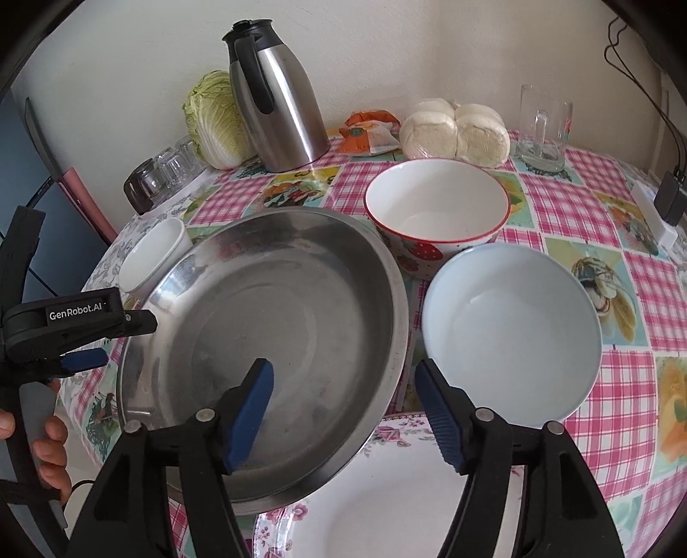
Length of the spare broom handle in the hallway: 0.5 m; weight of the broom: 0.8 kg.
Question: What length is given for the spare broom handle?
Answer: The spare broom handle is listed as 0.5 m long.

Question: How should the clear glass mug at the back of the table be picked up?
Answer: Gently, by its handle

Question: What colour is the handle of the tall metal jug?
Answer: Black

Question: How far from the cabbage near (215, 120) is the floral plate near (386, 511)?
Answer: 56.3 centimeters

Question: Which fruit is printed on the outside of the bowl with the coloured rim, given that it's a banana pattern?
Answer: The pattern on that bowl shows strawberries, not bananas.

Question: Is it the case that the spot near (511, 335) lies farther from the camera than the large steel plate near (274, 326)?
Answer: nope

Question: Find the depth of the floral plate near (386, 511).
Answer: 11.7 centimeters

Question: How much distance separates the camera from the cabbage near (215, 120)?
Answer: 35.5 centimeters

